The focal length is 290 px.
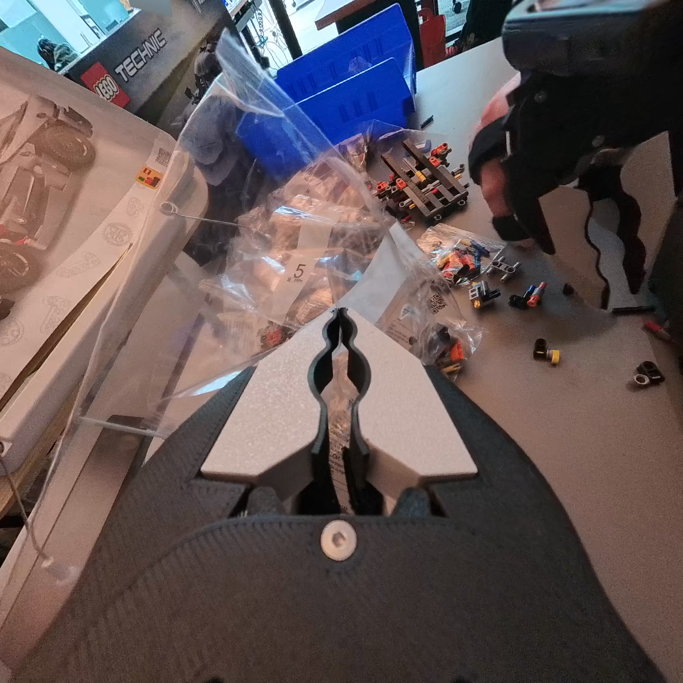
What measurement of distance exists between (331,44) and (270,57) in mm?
3667

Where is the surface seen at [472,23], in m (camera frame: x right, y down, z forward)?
(0.711, -1.725, 1.555)

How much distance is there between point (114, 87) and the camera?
34.8 cm

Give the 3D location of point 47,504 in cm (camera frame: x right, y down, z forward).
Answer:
(-39.1, 21.7, 38.2)

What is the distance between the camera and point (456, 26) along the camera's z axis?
7.241 ft

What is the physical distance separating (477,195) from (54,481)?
0.678 meters

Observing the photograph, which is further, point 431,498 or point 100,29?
point 100,29

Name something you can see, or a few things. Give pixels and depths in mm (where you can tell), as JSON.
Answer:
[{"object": "clear plastic bag", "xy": [281, 236]}, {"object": "table", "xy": [554, 425], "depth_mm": 212}]

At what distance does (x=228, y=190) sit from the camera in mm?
509

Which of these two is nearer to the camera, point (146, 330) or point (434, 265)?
point (434, 265)

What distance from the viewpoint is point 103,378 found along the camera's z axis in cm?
47.3

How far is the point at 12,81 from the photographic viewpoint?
0.703 feet

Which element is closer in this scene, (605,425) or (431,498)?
(431,498)

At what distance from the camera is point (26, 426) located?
0.166m

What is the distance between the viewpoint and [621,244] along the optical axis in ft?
0.836

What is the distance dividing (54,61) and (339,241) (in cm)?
526.6

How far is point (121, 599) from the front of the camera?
0.140 feet

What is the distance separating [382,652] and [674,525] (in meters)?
0.238
